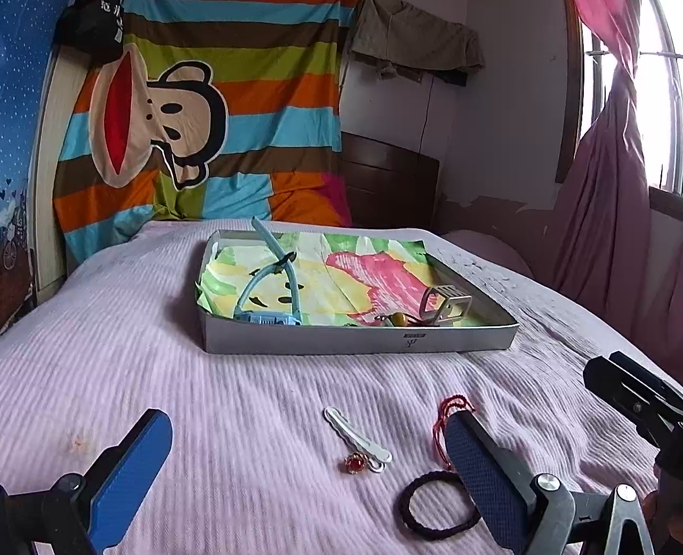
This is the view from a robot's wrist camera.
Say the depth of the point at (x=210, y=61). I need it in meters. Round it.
Depth: 1.27 m.
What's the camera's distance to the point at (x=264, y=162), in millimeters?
Close to 1385 mm.
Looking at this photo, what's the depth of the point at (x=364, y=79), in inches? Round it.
About 65 in.
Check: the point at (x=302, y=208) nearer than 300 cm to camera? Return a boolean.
true
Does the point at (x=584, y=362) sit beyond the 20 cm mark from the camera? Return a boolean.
true
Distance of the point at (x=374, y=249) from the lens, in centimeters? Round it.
52 cm.
